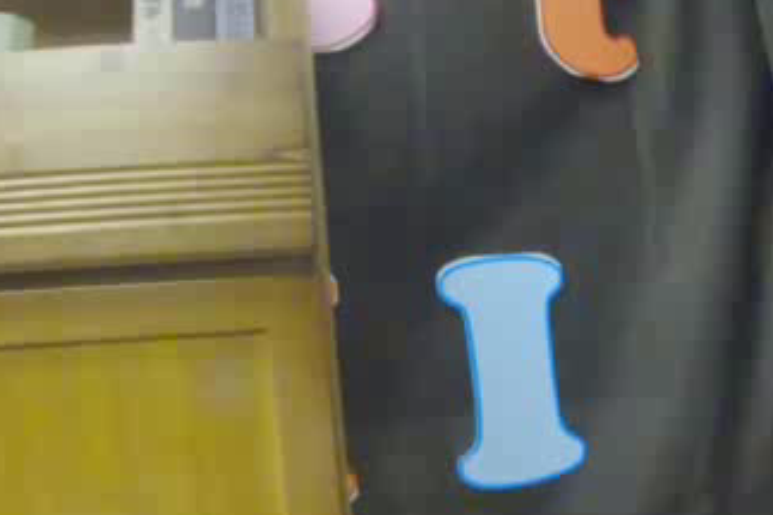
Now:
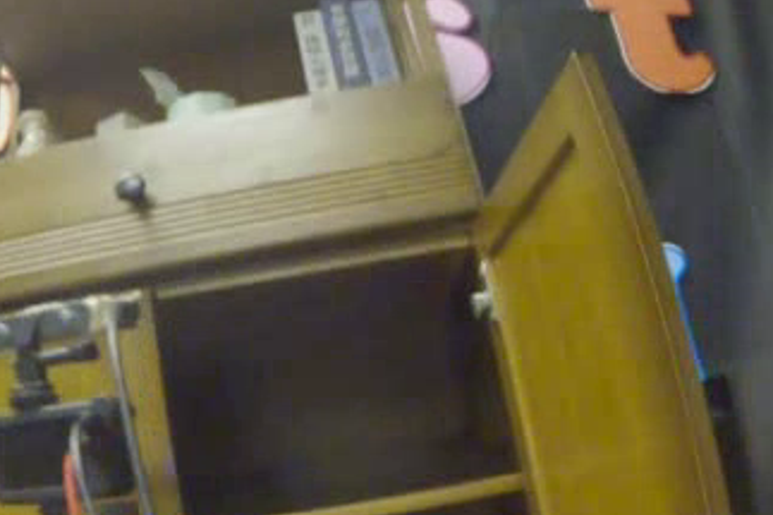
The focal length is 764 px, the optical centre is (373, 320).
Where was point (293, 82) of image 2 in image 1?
[117, 7]
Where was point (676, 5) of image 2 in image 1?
out of view
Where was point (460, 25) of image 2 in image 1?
out of view
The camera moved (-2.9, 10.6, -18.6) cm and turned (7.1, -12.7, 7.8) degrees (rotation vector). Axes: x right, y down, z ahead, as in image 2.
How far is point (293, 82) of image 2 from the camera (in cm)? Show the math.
Match in image 1: (117, 7)
Lens distortion: too large to triangulate
Depth: about 105.1 cm
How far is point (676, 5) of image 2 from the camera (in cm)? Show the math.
Match in image 1: out of view, so can't triangulate
Depth: about 114.5 cm
